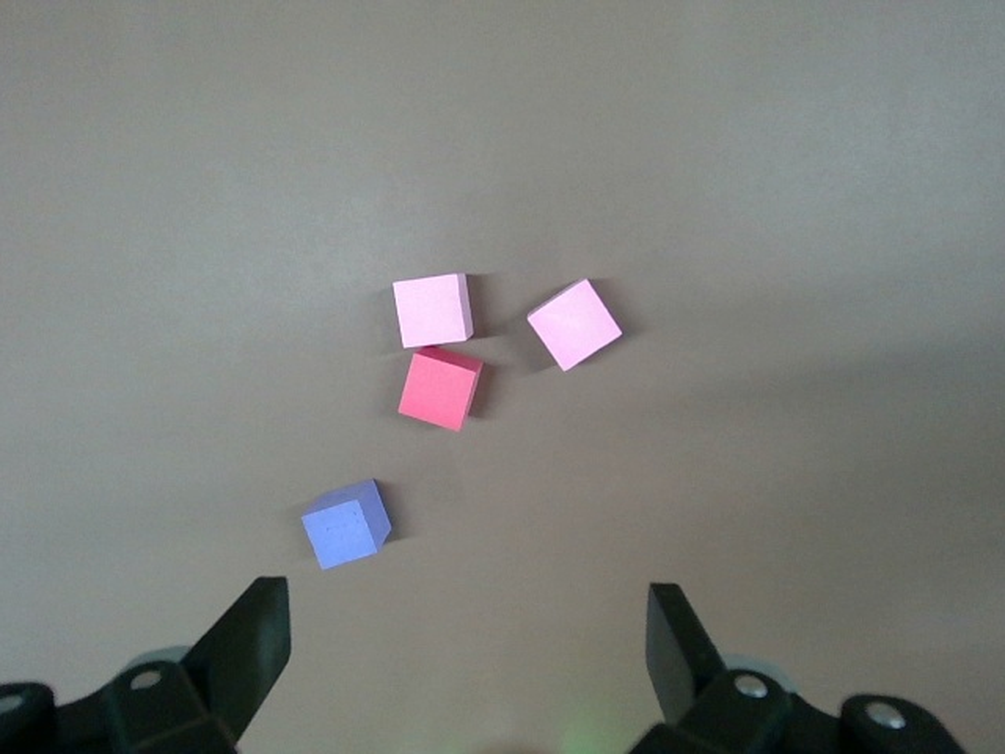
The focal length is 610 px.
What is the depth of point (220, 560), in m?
0.671
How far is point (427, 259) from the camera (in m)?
0.599
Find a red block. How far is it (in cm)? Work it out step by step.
Pixel: (438, 388)
Opposite edges: (407, 376), (473, 397)
Apparent size = √((473 - 407)² + (397 - 376)²) = 69 px
Physical size ≈ 6.4 cm
Distance = focal length × physical size / apparent size = 610 × 6.4 / 69 = 56.6 cm
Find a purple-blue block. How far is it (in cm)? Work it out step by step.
Pixel: (347, 523)
Opposite edges: (308, 539), (387, 510)
Apparent size = √((387 - 308)² + (539 - 510)²) = 84 px
Physical size ≈ 8.5 cm
Distance = focal length × physical size / apparent size = 610 × 8.5 / 84 = 61.7 cm
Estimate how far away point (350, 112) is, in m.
0.576
